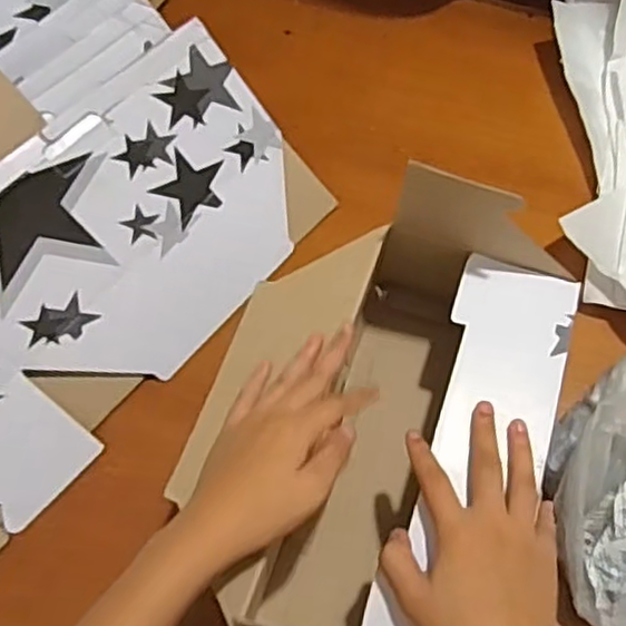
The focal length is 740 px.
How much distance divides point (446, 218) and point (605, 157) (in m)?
0.27

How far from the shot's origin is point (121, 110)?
0.59 metres

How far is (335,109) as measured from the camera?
2.399 ft

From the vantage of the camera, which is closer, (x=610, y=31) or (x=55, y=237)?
(x=55, y=237)

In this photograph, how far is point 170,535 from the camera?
419 mm

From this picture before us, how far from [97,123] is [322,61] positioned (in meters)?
0.27

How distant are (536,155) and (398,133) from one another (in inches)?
5.39

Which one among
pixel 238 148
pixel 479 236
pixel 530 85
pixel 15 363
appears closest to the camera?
pixel 479 236

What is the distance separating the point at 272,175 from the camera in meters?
0.66

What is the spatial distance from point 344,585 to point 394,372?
16.2cm

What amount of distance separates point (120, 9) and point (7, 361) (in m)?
0.28

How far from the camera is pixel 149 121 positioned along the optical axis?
596 mm

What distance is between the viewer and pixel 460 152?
69.9 cm

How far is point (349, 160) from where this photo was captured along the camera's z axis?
702mm

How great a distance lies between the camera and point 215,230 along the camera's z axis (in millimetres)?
637

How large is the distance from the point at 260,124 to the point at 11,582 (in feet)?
1.28

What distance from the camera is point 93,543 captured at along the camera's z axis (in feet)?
1.99

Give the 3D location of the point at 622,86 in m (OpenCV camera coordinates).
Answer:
(0.300, -0.221, 0.674)

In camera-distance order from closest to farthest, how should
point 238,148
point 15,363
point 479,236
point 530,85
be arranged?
point 479,236, point 15,363, point 238,148, point 530,85

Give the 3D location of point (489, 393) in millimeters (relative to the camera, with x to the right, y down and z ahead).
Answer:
(118, 53, 490)

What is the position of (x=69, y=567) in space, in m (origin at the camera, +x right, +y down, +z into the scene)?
(-0.174, 0.183, 0.601)

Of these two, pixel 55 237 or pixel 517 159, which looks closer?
pixel 55 237

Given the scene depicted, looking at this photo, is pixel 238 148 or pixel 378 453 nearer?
pixel 378 453
